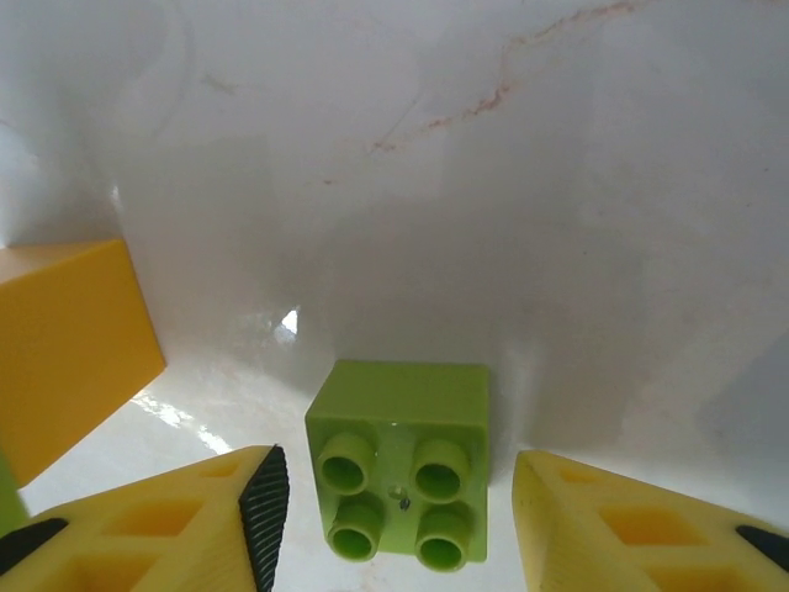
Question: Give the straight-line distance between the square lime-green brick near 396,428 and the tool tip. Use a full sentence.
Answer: The distance separating the square lime-green brick near 396,428 from the fingertips is 2 centimeters.

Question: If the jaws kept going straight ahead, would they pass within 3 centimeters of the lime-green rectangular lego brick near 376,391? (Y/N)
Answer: Y

